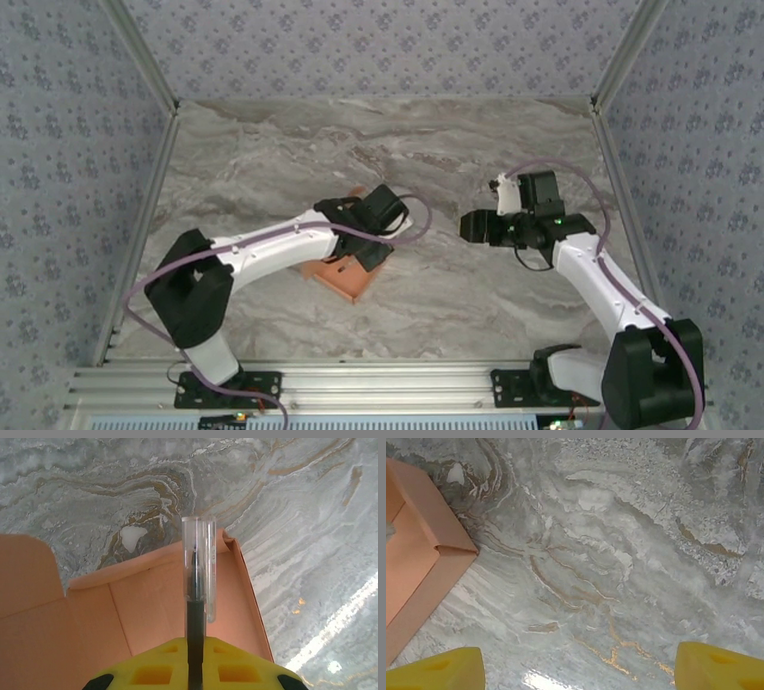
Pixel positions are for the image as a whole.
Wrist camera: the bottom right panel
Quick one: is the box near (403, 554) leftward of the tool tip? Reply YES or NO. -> YES
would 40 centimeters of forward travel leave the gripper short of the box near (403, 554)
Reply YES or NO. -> NO
